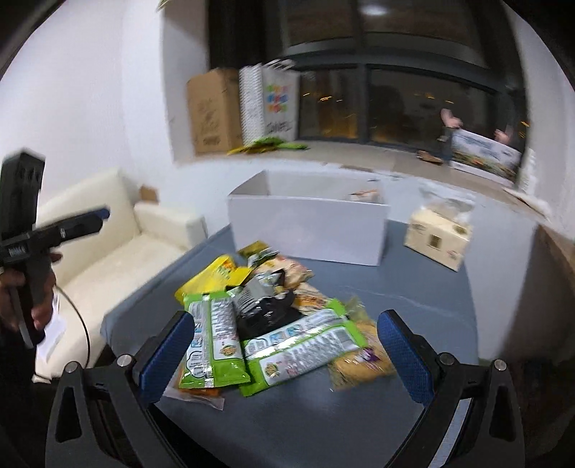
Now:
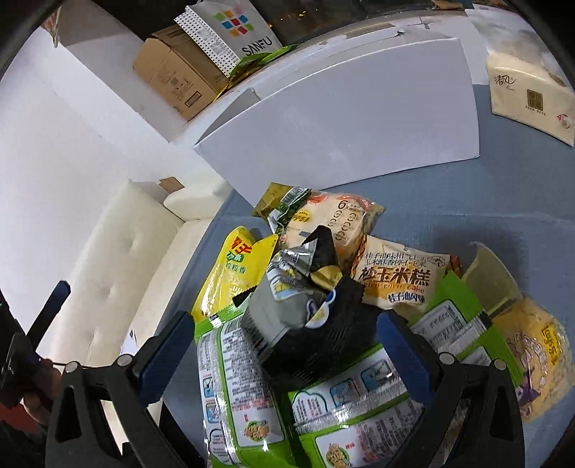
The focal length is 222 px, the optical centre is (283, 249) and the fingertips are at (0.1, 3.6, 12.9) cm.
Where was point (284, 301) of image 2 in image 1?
[267, 287]
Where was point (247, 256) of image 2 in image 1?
[232, 271]
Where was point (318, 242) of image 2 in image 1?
[280, 275]
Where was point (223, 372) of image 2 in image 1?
[210, 320]
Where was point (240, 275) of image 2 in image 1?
[226, 279]
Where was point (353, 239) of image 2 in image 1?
[293, 282]
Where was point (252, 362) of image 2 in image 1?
[232, 317]
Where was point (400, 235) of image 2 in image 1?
[318, 287]
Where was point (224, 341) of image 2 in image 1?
[214, 306]
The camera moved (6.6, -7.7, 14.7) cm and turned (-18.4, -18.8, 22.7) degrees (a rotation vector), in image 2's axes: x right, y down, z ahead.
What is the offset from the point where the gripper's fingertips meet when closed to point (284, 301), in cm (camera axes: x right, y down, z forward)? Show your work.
In image 1: (267, 287)
Lens distortion: small
Without the rotation = (267, 287) rotated by (18.4, 18.8, -22.7) degrees = (342, 205)
Parallax in y = 205 − 301 = -96 px
Pixels from centre = 205 − 249 = -44 px
Depth = (focal length × move down − pixels from centre × move ahead) ÷ parallax = (222 × (-7.7) − (-44) × 14.7) ÷ (-96) = (-1709.4 − (-646.8)) ÷ (-96) = -1062.6 ÷ (-96) = 11.1 cm
Right of the camera = (x − centre x) × depth ÷ focal length = (284 − 283) × 11.1 ÷ 222 = 0.0 cm
Down from the camera = (y − centre y) × depth ÷ focal length = (301 − 249) × 11.1 ÷ 222 = 2.6 cm
From the fingertips = (right, down, depth) − fingertips = (0.0, 2.6, 11.1) − (0.1, 3.6, 12.9) = (-0.1, -1.0, -1.8) cm
Between the fingers? maybe
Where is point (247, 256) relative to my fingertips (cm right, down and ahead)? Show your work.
In image 1: (232, 271)
Lens distortion: small
Without the rotation = (232, 271) rotated by (18.4, 18.8, -22.7) degrees = (302, 204)
Parallax in x = 302 − 247 = 55 px
Pixels from centre = 302 − 283 = 19 px
Depth = (focal length × move right − pixels from centre × move ahead) ÷ parallax = (222 × 6.6 − 19 × 14.7) ÷ 55 = (1465.2 − 279.3) ÷ 55 = 1185.9 ÷ 55 = 21.6 cm
Right of the camera = (x − centre x) × depth ÷ focal length = (247 − 283) × 21.6 ÷ 222 = -3.5 cm
Down from the camera = (y − centre y) × depth ÷ focal length = (256 − 249) × 21.6 ÷ 222 = 0.7 cm
From the fingertips = (right, down, depth) − fingertips = (-3.5, 0.7, 21.6) − (0.1, 3.6, 12.9) = (-3.6, -2.9, 8.7) cm
Between the fingers? no
